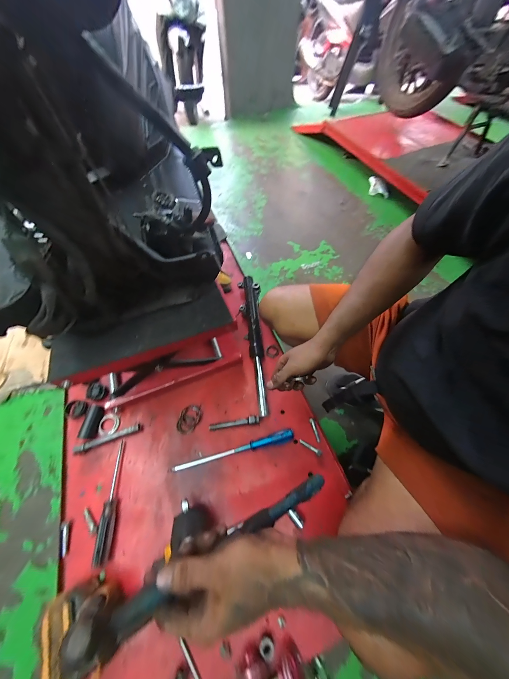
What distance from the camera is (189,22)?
1628 mm

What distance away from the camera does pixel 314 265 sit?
1029 millimetres

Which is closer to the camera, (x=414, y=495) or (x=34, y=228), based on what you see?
(x=34, y=228)

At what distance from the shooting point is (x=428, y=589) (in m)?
0.208

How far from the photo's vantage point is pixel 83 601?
0.372m

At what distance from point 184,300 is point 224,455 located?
0.366 m

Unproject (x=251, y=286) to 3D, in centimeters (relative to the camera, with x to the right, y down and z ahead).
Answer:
(-0.9, -17.1, 72.3)

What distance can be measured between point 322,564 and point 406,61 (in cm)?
193.7

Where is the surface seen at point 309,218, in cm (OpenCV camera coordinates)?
(31.7, -69.4, 126.9)

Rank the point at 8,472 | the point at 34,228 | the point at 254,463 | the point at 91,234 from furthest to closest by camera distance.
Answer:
the point at 8,472, the point at 254,463, the point at 91,234, the point at 34,228

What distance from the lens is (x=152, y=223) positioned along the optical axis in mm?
347

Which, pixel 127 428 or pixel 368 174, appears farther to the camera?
pixel 368 174

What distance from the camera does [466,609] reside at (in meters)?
0.199

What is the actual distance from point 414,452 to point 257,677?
43.0 centimetres

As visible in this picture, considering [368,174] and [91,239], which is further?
[368,174]

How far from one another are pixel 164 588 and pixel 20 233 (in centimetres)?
39.9

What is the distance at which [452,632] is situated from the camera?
191 mm

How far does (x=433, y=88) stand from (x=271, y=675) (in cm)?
212.1

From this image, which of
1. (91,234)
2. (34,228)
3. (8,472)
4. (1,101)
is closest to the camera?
(1,101)

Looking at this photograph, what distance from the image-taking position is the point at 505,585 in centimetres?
21.1

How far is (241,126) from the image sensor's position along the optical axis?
5.926 ft

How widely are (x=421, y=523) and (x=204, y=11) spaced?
9.975ft

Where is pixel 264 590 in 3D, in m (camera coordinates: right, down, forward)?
(0.010, 0.228, 0.201)
